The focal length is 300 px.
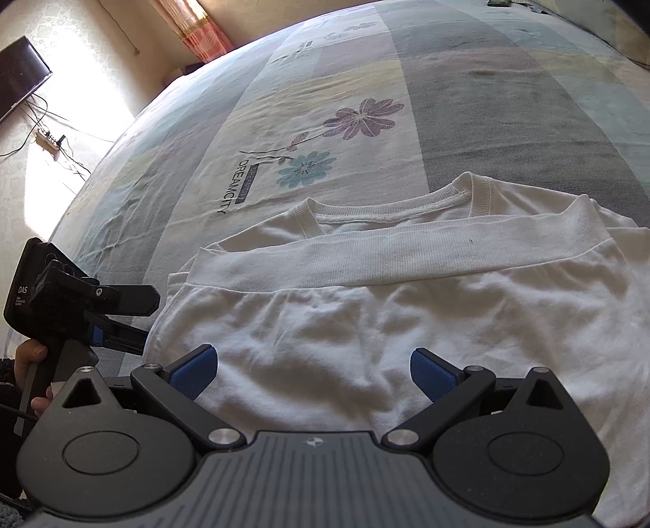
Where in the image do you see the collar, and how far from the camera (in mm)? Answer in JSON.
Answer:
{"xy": [390, 211], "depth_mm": 254}

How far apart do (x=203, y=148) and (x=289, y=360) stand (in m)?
0.456

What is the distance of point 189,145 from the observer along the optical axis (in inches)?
21.07

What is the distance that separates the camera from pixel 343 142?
1.110 feet

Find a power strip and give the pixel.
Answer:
(47, 140)

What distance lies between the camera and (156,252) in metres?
0.371

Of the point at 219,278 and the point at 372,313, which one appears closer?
the point at 372,313

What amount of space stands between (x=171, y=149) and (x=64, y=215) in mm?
723

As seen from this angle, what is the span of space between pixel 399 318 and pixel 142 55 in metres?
2.840

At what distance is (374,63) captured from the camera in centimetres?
43.3

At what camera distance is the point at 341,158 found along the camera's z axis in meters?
0.323

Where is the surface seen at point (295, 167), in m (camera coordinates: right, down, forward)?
(-0.024, -0.134, 0.347)

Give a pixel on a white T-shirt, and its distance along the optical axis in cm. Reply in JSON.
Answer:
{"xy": [406, 309], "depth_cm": 19.3}

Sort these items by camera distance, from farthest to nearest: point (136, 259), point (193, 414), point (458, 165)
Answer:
point (136, 259) → point (458, 165) → point (193, 414)

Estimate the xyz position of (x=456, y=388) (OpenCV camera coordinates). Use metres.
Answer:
(0.040, 0.031, 0.076)

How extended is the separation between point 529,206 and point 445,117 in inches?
6.49

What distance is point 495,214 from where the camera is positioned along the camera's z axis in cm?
20.6

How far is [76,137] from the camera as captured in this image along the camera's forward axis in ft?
4.272

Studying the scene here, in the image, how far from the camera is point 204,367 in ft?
0.393

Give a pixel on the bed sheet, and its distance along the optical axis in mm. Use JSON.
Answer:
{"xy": [325, 122], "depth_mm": 382}

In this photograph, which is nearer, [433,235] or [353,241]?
[433,235]

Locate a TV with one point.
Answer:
[20, 73]
